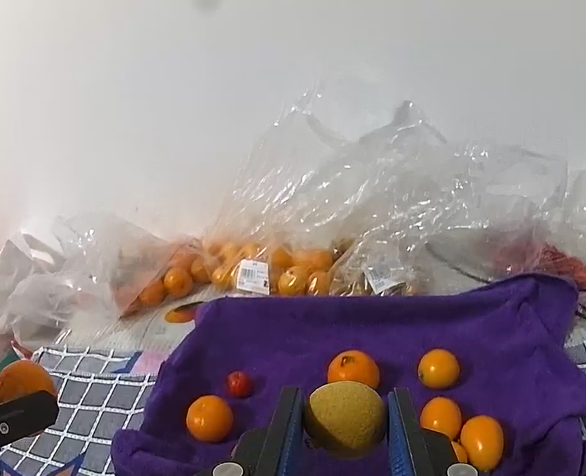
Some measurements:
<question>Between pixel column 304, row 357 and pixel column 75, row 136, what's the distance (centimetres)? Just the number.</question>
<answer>50.0</answer>
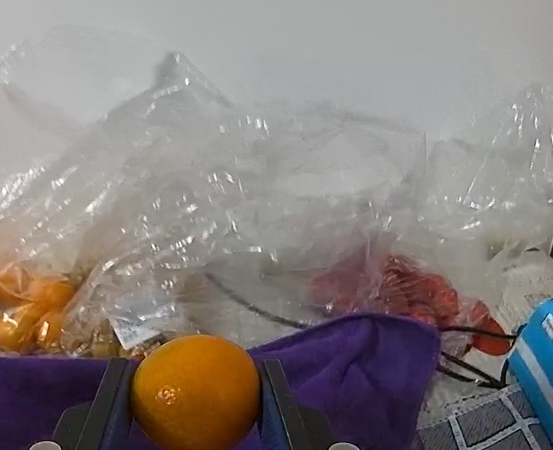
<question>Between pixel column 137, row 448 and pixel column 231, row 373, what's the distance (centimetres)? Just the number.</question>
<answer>17.3</answer>
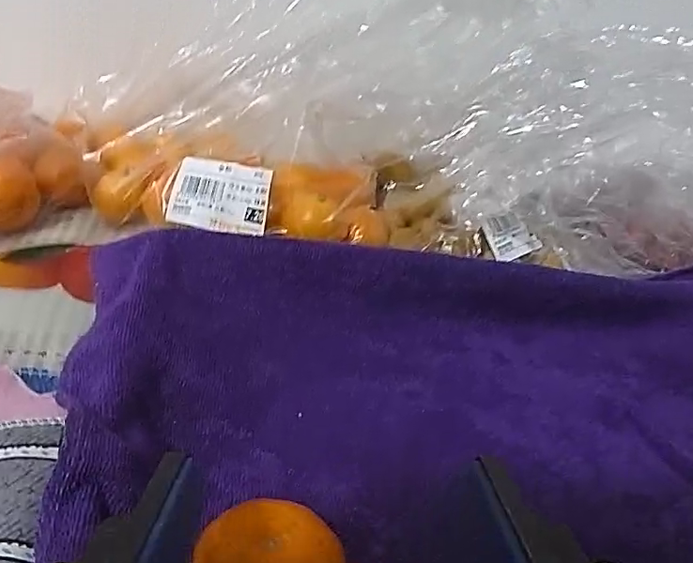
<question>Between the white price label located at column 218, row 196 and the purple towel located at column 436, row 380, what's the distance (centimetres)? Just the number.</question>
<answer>14.5</answer>
